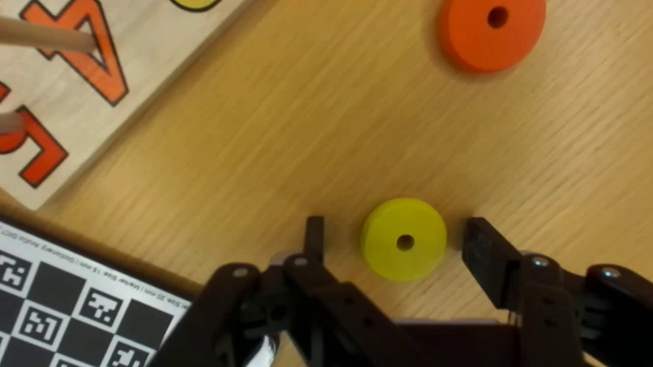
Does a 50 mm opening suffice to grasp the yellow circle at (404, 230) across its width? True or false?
True.
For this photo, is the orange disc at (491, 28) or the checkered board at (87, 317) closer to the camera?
orange disc
